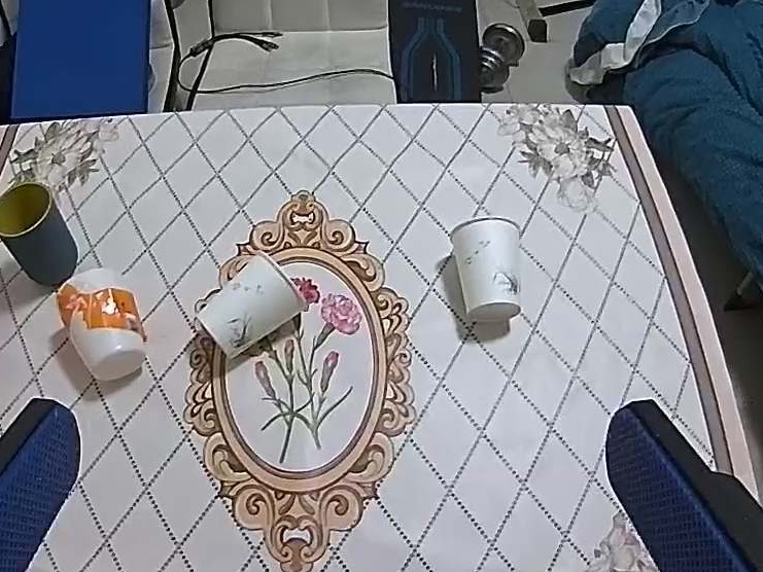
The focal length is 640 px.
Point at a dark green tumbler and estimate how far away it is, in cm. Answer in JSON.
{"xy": [34, 231], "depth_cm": 57.7}
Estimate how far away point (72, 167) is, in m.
0.76
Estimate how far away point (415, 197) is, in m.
0.73
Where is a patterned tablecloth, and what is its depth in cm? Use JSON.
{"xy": [451, 512], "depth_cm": 51.3}
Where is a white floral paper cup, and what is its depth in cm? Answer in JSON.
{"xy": [250, 317], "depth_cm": 57.7}
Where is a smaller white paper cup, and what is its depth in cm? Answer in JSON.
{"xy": [484, 267], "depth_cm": 60.2}
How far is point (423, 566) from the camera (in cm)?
48.4
